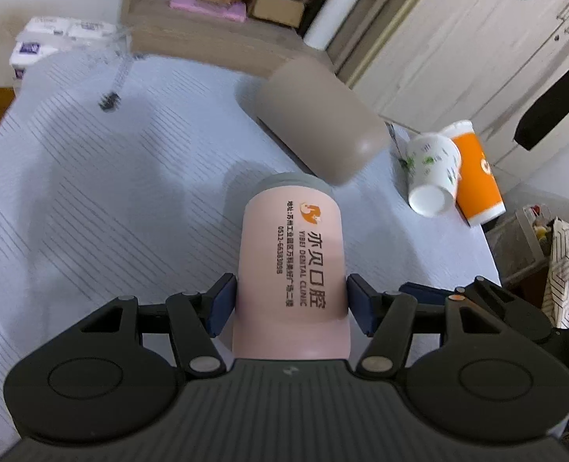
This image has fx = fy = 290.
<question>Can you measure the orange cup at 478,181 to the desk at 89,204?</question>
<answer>~42.1 cm</answer>
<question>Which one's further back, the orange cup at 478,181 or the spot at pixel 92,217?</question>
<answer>The orange cup at 478,181</answer>
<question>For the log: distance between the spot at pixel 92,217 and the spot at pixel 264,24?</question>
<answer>~60.6 cm</answer>
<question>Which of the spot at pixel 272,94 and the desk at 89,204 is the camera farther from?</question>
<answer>The spot at pixel 272,94</answer>
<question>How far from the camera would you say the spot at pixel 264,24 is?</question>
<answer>~54.7 cm</answer>
